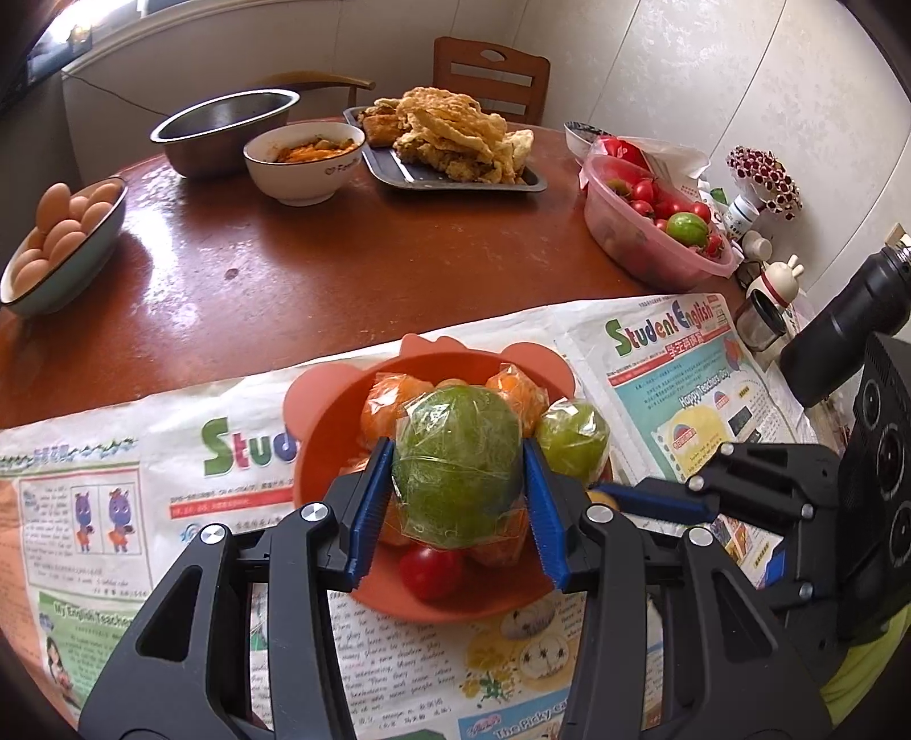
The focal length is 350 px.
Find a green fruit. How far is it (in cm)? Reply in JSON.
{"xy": [456, 463], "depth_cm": 9.7}
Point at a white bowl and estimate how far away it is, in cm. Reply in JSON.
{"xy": [305, 183], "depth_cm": 24.6}
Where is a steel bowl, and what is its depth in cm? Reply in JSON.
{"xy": [204, 140], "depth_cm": 22.6}
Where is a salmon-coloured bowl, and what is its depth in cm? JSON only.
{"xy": [324, 402], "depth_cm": 15.8}
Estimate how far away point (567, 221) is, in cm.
36.2
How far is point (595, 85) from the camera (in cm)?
74.6
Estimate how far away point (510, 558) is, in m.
0.13
